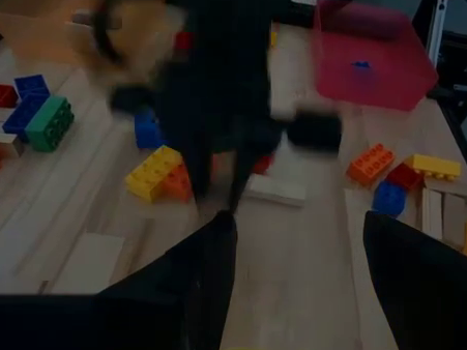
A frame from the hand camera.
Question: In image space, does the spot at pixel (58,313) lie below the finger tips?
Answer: Yes

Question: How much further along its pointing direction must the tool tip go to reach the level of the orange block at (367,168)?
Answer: About 30.1 centimeters

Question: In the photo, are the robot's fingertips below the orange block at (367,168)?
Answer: Yes

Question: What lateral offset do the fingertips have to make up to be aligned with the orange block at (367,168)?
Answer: Right: 10.6 centimeters

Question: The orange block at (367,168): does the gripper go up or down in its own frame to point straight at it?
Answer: Down

